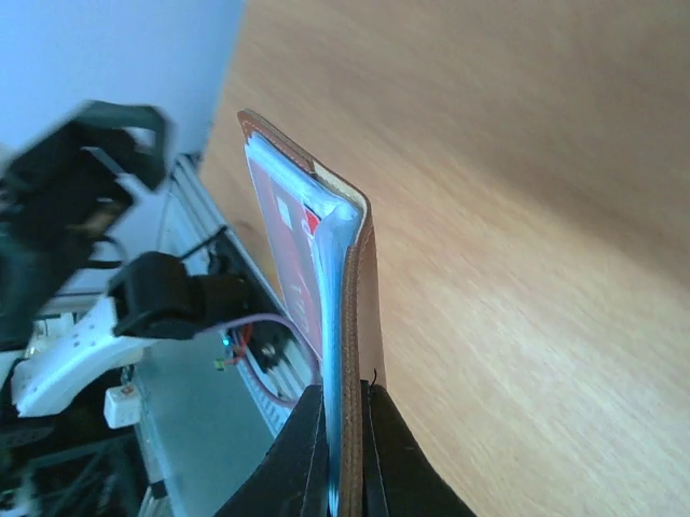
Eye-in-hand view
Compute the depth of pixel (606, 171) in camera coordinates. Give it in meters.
0.235 m

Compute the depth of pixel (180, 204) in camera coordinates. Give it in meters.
0.699 m

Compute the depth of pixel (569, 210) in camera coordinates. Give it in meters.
0.250 m

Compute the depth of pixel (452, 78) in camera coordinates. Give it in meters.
0.310 m

